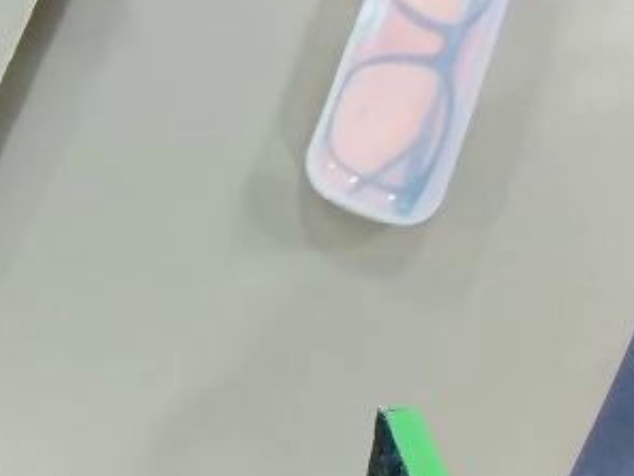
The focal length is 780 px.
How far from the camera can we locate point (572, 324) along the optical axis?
0.37 meters

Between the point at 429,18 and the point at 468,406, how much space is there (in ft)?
0.59

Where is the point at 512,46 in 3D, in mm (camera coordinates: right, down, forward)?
(96, -91, 359)

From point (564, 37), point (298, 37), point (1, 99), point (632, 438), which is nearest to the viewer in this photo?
point (1, 99)

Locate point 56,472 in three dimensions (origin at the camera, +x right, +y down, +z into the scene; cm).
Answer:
(-11.3, 10.5, 31.8)

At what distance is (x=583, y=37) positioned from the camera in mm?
367

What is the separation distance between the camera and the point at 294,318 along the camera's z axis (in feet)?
1.11

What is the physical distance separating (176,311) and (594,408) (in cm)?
21.4

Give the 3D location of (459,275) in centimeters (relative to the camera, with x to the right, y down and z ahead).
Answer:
(6.6, 1.7, 35.5)

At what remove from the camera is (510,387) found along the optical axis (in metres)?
0.36

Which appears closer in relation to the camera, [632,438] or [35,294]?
[35,294]

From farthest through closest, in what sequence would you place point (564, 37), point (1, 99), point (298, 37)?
point (564, 37) → point (298, 37) → point (1, 99)

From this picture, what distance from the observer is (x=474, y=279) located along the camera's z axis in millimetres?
357

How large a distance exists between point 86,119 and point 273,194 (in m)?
0.09

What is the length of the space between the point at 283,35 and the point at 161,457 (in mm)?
194

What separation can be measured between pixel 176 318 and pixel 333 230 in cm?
7.8

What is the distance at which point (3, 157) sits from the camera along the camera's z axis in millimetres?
310

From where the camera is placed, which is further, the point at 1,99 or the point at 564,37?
the point at 564,37

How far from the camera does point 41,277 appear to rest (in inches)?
12.42

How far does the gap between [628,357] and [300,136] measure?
1.20 m

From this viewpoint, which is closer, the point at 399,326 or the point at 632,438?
the point at 399,326

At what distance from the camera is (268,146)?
335 millimetres

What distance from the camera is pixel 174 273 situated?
0.33m
